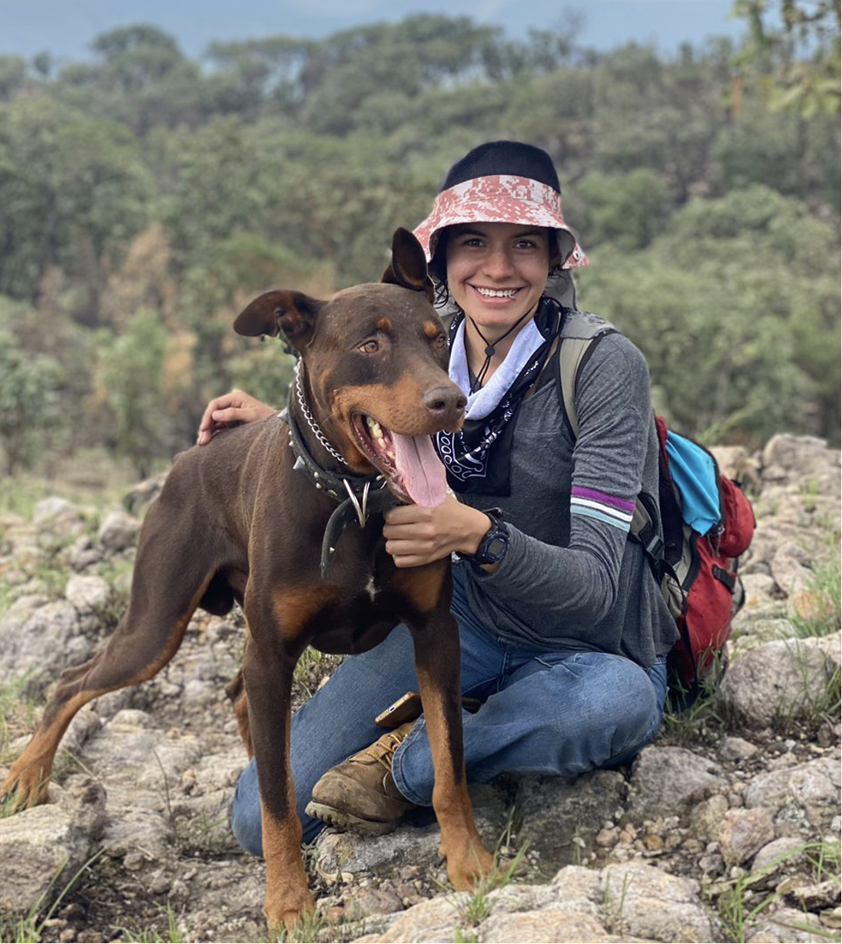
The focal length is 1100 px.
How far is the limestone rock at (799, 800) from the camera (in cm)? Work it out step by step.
Opposite edges: (744, 795), (839, 795)
Real size ~ 28.8 cm
Size in pixels = 839 - 744 = 95 px
Distance from the camera = focal length * real size / size in pixels = 1100 * 28.8 / 95 = 333.5 cm
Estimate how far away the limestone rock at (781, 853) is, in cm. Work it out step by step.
Opposite edges: (750, 871), (805, 842)
Real size ~ 17.4 cm
Size in pixels = sqrt((805 - 750)**2 + (871 - 842)**2) = 62 px
Distance from the camera = focal length * real size / size in pixels = 1100 * 17.4 / 62 = 308.7 cm
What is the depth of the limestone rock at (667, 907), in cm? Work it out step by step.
Opposite edges: (605, 902), (717, 923)
Real size ~ 28.9 cm
Size in pixels = sqrt((717 - 605)**2 + (923 - 902)**2) = 114 px
Distance from the camera = focal length * real size / size in pixels = 1100 * 28.9 / 114 = 278.9 cm
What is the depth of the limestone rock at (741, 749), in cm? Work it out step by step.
Opposite edges: (719, 749), (758, 749)
Real size ~ 13.2 cm
Size in pixels = 758 - 719 = 39 px
Distance from the camera = focal length * real size / size in pixels = 1100 * 13.2 / 39 = 372.3 cm
